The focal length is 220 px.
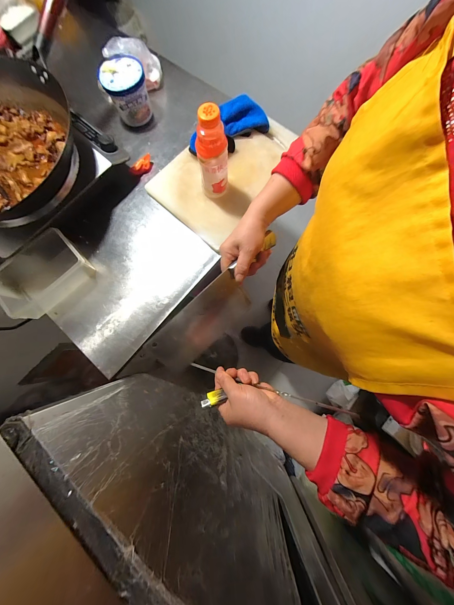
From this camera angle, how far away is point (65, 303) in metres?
0.530

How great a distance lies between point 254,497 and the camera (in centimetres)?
49.0

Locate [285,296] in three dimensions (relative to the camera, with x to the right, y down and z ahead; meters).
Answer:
(0.116, -0.015, 0.445)

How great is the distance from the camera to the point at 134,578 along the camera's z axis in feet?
0.657

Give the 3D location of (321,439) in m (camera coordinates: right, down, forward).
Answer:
(0.115, 0.167, 0.282)

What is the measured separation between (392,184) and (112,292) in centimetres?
55.7

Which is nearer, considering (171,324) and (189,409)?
(171,324)

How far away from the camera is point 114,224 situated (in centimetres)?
56.6

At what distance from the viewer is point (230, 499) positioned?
0.401m

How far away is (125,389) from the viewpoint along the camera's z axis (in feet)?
1.372

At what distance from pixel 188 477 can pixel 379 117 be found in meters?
0.508

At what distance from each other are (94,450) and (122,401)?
0.126m

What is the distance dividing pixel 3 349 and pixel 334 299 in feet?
3.055

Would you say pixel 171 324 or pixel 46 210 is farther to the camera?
pixel 46 210

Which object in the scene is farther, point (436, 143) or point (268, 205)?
point (268, 205)

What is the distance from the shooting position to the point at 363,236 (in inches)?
7.64

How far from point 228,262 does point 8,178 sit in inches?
21.59

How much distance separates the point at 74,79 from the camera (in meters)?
0.674

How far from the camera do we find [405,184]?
17.1 cm

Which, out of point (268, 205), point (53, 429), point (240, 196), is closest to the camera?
point (53, 429)

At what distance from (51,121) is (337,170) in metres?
0.699

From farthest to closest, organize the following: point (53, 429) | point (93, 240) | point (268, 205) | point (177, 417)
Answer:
point (93, 240), point (177, 417), point (268, 205), point (53, 429)

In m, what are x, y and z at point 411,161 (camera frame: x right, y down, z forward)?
(0.137, -0.106, 0.165)
